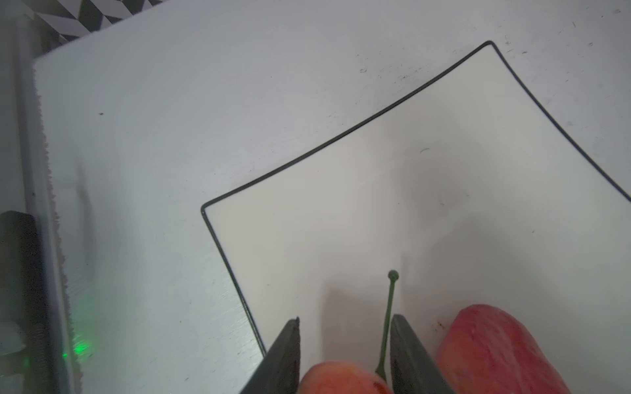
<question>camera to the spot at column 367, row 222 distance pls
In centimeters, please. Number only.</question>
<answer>14.6</answer>
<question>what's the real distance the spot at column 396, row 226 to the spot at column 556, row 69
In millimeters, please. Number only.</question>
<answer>181</answer>
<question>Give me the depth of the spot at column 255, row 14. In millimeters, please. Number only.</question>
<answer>218</answer>
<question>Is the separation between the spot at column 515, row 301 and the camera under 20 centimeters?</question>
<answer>yes</answer>
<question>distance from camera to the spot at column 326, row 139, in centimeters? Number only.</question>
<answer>16.8</answer>
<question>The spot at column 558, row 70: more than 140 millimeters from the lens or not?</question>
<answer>yes</answer>
